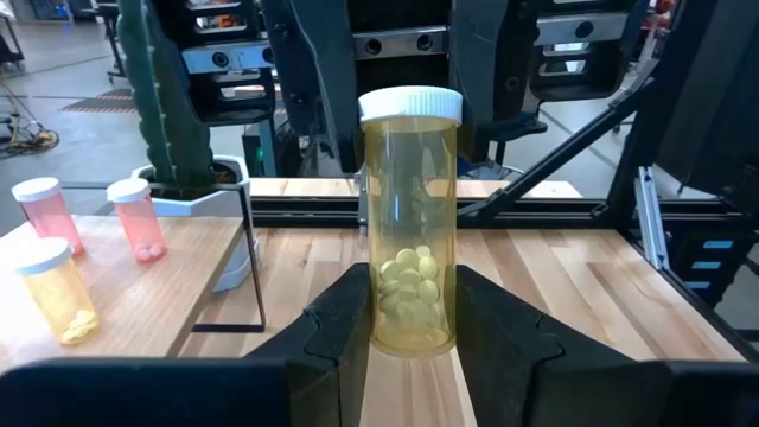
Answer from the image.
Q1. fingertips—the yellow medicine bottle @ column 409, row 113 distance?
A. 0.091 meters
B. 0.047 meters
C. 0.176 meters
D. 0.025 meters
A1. B

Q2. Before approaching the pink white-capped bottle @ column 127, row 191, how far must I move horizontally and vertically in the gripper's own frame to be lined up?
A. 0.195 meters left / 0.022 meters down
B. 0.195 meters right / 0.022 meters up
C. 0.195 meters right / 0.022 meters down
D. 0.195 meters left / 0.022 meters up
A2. A

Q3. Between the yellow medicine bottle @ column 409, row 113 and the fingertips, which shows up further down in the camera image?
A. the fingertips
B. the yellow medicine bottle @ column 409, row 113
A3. A

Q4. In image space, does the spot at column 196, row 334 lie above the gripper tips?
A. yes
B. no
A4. B

